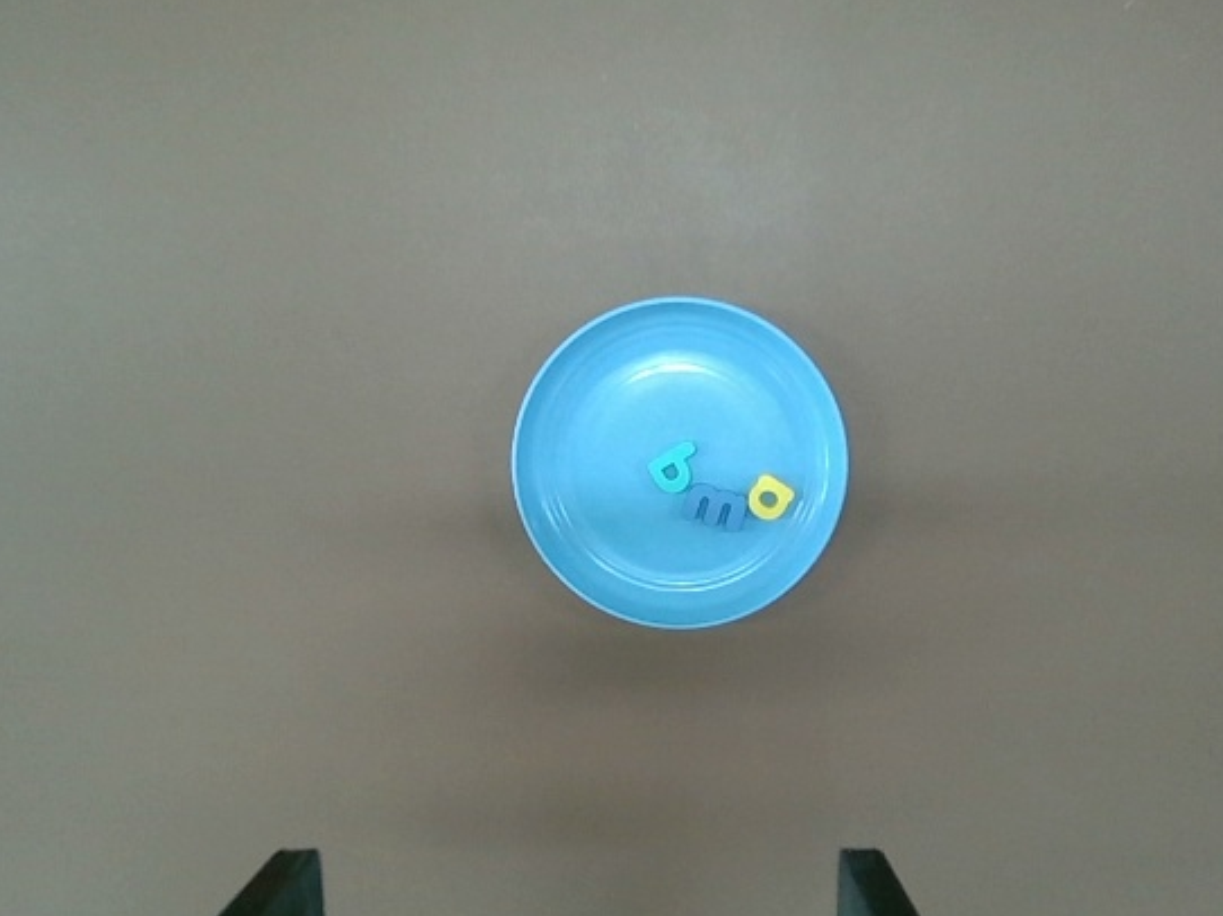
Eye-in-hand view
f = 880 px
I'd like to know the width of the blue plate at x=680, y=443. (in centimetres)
roughly 19.5 cm

